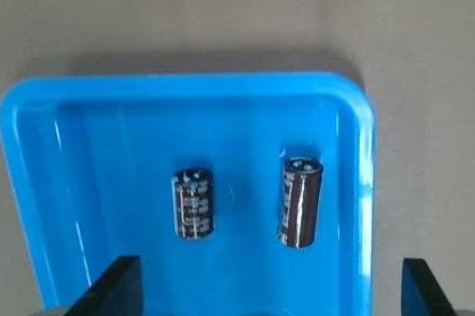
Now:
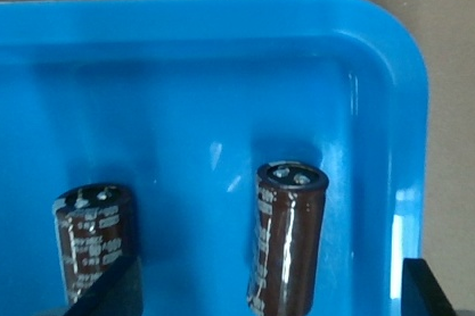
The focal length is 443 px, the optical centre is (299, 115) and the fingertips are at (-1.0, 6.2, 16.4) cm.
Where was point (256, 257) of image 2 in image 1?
[282, 210]
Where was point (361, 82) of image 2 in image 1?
[341, 116]
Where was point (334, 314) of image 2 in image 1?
[328, 247]
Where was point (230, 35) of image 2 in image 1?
[270, 95]
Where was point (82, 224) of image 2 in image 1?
[189, 190]
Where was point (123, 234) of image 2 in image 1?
[209, 197]
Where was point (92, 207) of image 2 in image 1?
[193, 181]
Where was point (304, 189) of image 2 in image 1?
[310, 173]
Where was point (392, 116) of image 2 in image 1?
[355, 138]
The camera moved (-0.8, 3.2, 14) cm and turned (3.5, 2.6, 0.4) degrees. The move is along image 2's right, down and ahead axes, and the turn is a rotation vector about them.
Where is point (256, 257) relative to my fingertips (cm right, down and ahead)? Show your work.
In image 1: (282, 210)
Lens distortion: small
With the camera's turn undone = (282, 210) rotated by (-3.5, -2.6, -0.4) degrees = (262, 239)
Parallax in y = 239 - 257 = -18 px
Pixels from centre = 239 - 115 = 124 px
Depth = (focal length * move down - pixels from centre * move ahead) / parallax = (443 * 3.2 - 124 * 14) / (-18) = (1417.6 - 1736) / (-18) = -318.4 / (-18) = 17.7 cm
Right of the camera = (x - centre x) * depth / focal length = (256 - 299) * 17.7 / 443 = -1.7 cm
Down from the camera = (y - centre y) * depth / focal length = (257 - 115) * 17.7 / 443 = 5.7 cm
From the fingertips = (right, down, depth) - fingertips = (-1.7, 5.7, 17.7) - (-1.0, 6.2, 16.4) = (-0.7, -0.5, 1.3) cm
Between the fingers? maybe
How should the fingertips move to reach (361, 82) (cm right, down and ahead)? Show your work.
In image 1: (341, 116)
Lens distortion: small
With the camera's turn undone = (341, 116) rotated by (-3.5, -2.6, -0.4) degrees = (321, 143)
Parallax in y = 143 - 82 = 61 px
Pixels from centre = 143 - 115 = 28 px
Depth = (focal length * move down - pixels from centre * move ahead) / parallax = (443 * 3.2 - 28 * 14) / 61 = (1417.6 - 392) / 61 = 1025.6 / 61 = 16.8 cm
Right of the camera = (x - centre x) * depth / focal length = (361 - 299) * 16.8 / 443 = 2.4 cm
Down from the camera = (y - centre y) * depth / focal length = (82 - 115) * 16.8 / 443 = -1.3 cm
From the fingertips = (right, down, depth) - fingertips = (2.4, -1.3, 16.8) - (-1.0, 6.2, 16.4) = (3.4, -7.5, 0.4) cm
Between the fingers? no
